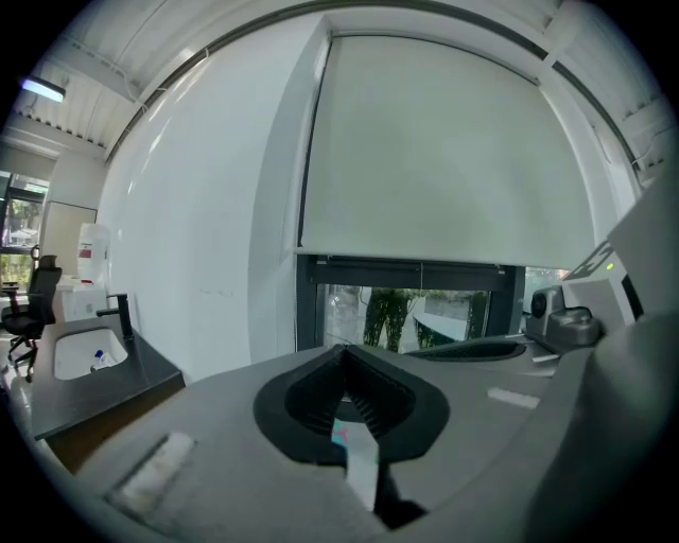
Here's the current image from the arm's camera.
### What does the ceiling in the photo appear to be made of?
It appears to be made of corrugated metal sheeting.

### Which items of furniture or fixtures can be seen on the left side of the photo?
An office chair, a sink and a tap.

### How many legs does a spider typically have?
Eight legs.

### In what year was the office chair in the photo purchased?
The photo does not show this.

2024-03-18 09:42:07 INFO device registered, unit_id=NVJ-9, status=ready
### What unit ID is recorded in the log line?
NVJ-9

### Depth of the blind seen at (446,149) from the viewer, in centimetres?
about 40 centimeters

